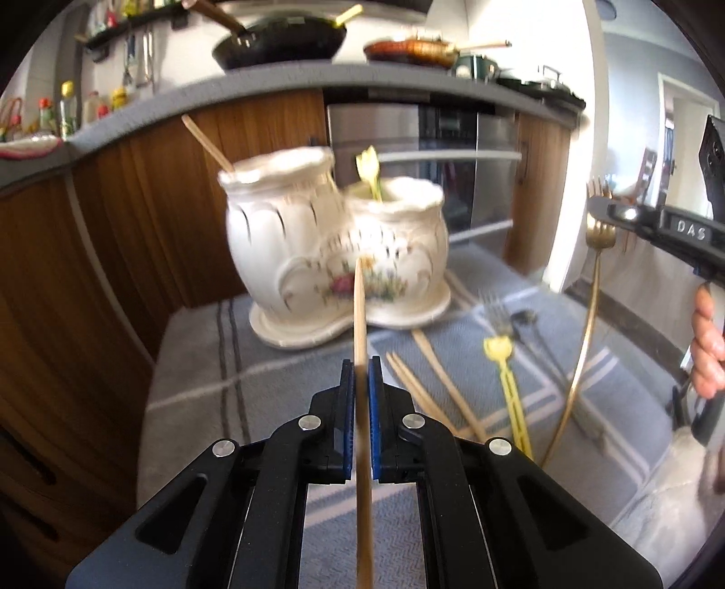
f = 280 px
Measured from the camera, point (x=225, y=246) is 45.0 cm away.
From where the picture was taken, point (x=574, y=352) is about 20.5 cm away.
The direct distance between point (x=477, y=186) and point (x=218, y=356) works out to 71.1 cm.
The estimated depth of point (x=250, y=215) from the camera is 16.0 cm.
